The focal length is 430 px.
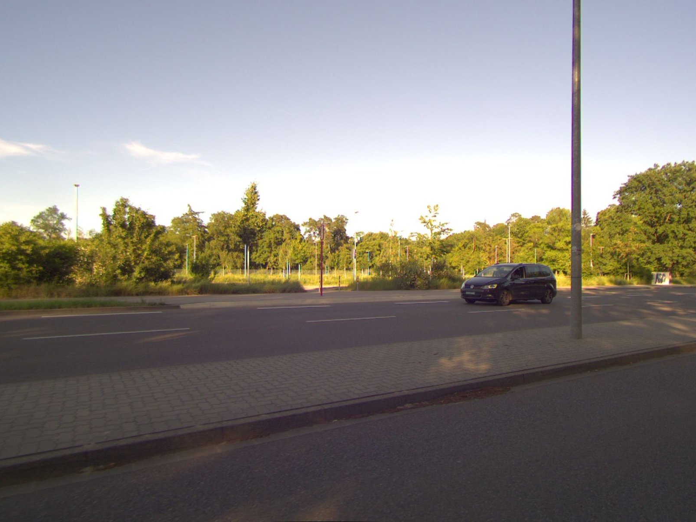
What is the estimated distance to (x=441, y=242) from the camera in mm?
33858

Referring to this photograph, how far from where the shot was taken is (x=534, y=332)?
8305 millimetres

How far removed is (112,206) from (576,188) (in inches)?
823

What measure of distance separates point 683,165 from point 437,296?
3105 inches

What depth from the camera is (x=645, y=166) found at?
79.7 metres

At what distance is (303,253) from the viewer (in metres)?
47.8

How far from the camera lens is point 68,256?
19623 mm

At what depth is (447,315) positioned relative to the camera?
11777 mm

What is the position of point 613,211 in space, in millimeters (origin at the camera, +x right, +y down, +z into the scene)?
(47623, -8582, 79361)

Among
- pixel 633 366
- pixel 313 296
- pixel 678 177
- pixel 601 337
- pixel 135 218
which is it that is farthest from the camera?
pixel 678 177

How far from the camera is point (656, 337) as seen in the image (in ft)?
27.0

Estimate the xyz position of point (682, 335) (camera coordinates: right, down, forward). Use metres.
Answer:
(6.49, 1.39, 8.60)

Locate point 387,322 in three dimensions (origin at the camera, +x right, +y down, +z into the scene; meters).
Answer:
(0.95, 1.42, 10.35)

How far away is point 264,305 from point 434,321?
5.55 meters

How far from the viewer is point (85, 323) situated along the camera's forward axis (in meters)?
8.94

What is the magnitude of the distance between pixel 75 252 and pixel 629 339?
69.4 ft

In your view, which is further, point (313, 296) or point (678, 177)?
point (678, 177)

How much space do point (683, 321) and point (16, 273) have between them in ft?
75.2

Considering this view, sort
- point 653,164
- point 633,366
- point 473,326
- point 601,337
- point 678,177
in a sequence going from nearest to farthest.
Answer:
point 633,366
point 601,337
point 473,326
point 678,177
point 653,164

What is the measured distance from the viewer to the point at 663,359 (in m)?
6.94

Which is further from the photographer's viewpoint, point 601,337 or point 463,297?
point 463,297

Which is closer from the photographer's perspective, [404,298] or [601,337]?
[601,337]

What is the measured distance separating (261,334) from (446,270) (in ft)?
91.0
